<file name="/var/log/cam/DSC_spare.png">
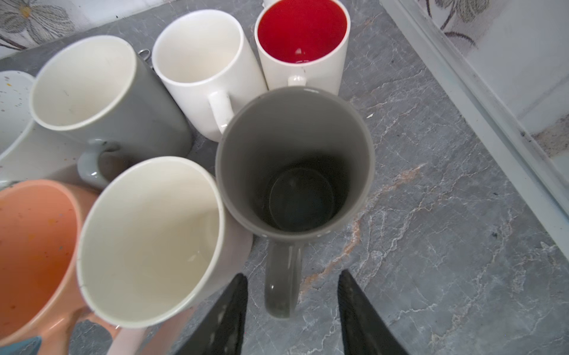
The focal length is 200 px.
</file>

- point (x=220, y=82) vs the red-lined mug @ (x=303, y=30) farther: the red-lined mug @ (x=303, y=30)
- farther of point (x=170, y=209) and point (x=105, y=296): point (x=170, y=209)
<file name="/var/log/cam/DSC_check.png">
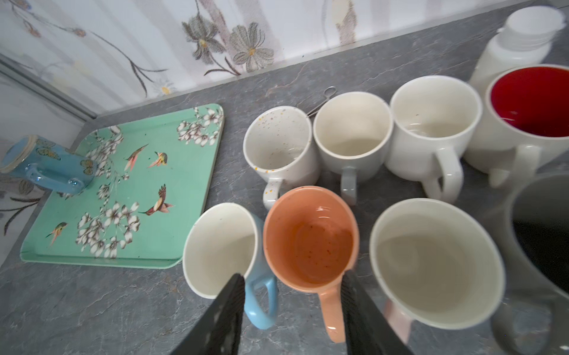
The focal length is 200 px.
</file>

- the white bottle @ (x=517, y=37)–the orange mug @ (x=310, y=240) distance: 295 mm
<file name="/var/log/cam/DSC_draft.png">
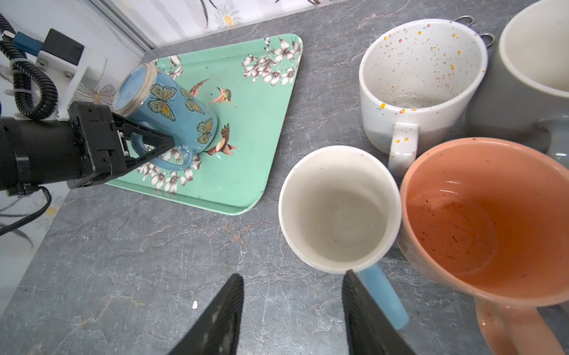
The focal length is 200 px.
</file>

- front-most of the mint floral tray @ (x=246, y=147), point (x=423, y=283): point (x=423, y=283)
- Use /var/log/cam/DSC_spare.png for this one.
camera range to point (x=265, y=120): 126 mm
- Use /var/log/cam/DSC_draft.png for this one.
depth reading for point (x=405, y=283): 193 mm
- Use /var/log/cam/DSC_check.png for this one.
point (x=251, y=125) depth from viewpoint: 262 mm
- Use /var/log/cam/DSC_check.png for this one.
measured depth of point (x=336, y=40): 443 mm
